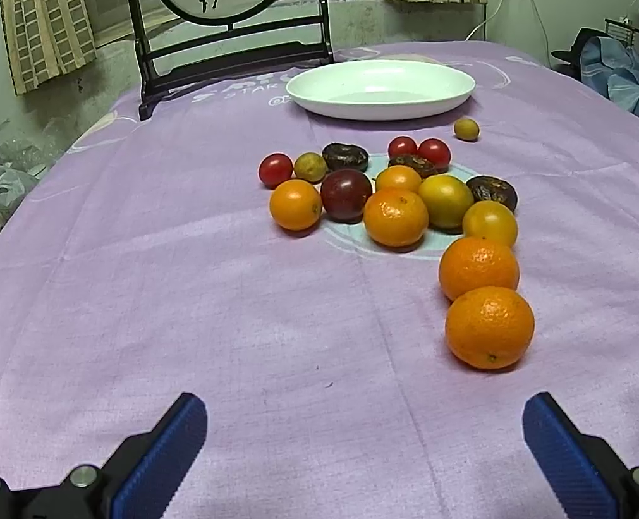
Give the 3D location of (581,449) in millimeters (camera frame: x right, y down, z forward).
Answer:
(59, 43, 66)

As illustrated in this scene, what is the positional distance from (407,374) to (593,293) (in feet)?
0.44

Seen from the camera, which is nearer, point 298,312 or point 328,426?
point 328,426

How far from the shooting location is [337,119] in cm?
44.8

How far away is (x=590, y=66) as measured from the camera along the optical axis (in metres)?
0.94

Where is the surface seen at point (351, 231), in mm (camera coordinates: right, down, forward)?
(22, -20, 276)

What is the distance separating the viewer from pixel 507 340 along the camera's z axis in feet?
0.52

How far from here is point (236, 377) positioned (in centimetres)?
19.2

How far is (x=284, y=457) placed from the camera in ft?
0.51

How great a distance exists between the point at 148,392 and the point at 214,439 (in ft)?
0.17

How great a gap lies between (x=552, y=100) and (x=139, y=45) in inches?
27.01

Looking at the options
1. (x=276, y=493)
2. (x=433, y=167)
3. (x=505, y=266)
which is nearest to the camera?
(x=276, y=493)

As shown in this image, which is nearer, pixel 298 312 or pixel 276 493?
pixel 276 493

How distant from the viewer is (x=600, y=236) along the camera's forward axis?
9.35 inches

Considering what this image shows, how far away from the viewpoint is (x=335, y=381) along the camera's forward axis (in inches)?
7.20

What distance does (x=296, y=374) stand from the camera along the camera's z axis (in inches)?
7.45

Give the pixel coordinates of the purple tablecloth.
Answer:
(237, 325)
